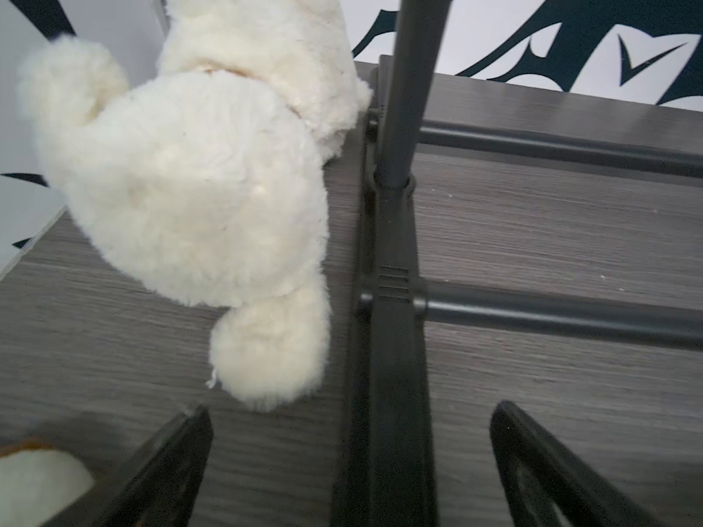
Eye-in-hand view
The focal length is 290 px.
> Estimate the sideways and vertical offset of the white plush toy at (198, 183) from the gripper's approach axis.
55 mm to the left, 61 mm up.
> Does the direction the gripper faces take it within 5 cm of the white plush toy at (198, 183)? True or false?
false
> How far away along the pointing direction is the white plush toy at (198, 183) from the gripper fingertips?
About 46 mm.
